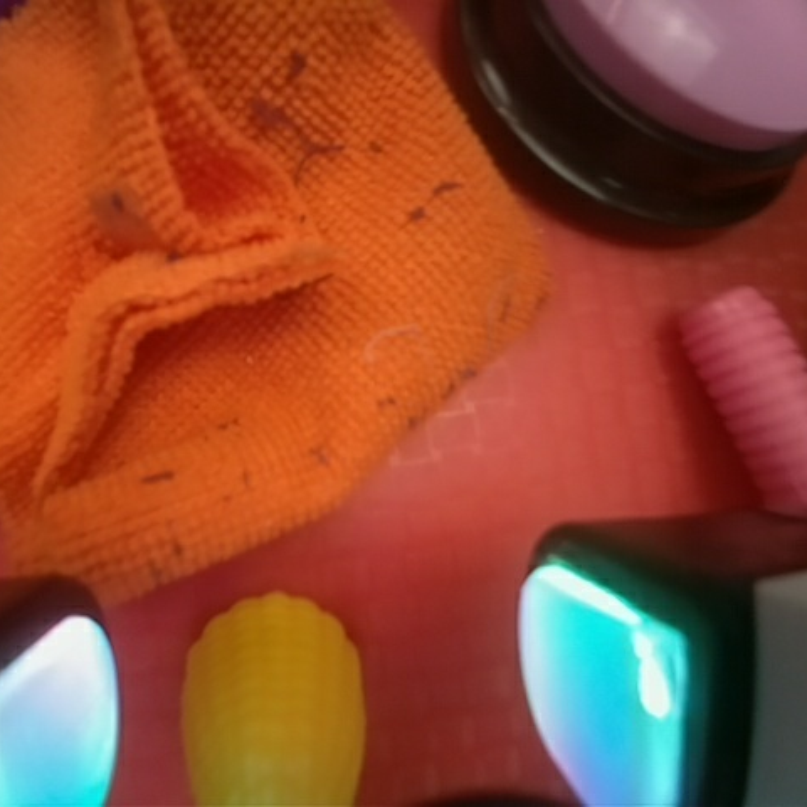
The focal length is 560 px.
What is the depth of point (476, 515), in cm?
10.9
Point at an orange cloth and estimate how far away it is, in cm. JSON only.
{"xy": [202, 286], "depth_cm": 7.0}
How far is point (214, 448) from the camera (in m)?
0.082
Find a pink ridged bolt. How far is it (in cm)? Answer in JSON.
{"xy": [765, 394], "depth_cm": 9.8}
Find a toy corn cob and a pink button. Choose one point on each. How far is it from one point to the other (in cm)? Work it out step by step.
Toy corn cob: pixel (273, 700), depth ≈ 8.1 cm
Pink button: pixel (690, 68), depth ≈ 8.6 cm
Offset in the image plane ≈ 12.2 cm
Depth offset = 8.6 - 8.1 = 0.5 cm
Total distance = √(offset in the image plane² + depth offset²) = √(12.2² + 0.5²) = 12.2 cm
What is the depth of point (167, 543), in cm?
7.6
